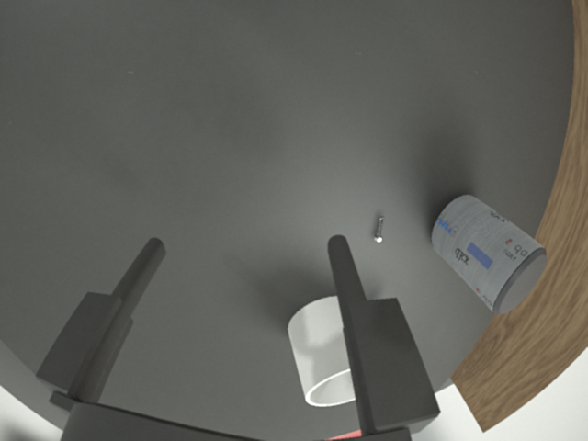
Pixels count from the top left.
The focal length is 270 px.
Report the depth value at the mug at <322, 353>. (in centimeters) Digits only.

21.6

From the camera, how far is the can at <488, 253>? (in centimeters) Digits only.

17.9

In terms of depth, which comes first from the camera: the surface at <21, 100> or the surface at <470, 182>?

surface at <21, 100>

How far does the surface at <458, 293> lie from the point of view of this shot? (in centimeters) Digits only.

33.6

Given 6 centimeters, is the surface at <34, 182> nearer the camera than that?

no

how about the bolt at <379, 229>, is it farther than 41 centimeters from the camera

no

